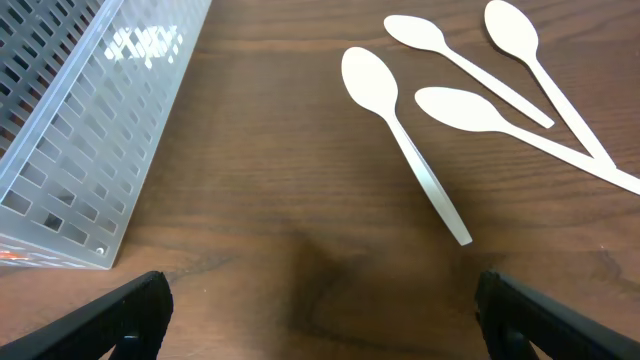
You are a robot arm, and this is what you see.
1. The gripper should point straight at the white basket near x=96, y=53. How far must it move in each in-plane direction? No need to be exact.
Left by 122 millimetres / up by 60 millimetres
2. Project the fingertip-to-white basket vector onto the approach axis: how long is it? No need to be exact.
Approximately 116 millimetres
